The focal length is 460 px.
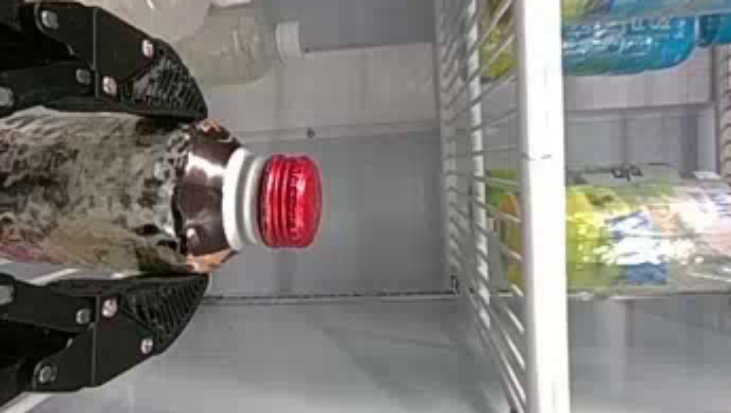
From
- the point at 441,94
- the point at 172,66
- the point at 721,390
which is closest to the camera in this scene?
the point at 172,66

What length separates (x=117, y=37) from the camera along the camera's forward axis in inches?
5.32

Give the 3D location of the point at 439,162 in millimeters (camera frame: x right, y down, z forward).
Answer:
(81, -49, 508)

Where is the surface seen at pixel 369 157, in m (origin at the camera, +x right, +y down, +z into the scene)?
(0.004, -0.055, 0.514)

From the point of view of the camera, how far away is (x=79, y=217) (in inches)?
6.77

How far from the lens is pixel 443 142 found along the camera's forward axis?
49.3 cm

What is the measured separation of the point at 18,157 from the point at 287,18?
38.6 cm

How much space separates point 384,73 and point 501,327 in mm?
313

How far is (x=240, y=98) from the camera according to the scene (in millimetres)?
515

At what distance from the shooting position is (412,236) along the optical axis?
1.699ft

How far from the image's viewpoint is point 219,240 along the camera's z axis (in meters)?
0.176

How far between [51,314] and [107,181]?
0.071 meters

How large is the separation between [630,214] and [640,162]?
1.116 feet

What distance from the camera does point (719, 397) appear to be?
0.880 feet

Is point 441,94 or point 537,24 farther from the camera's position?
point 441,94

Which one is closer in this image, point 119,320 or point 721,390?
point 119,320

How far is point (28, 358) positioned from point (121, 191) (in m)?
0.072

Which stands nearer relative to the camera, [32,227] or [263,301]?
[32,227]

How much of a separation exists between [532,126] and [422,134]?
1.124 feet

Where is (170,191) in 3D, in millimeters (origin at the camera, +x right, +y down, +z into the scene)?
(-70, -5, 162)

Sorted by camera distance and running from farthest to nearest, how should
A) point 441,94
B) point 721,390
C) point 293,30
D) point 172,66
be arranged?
point 441,94
point 293,30
point 721,390
point 172,66

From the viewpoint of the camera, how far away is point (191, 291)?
0.565ft

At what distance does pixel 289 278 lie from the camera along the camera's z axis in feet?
1.752
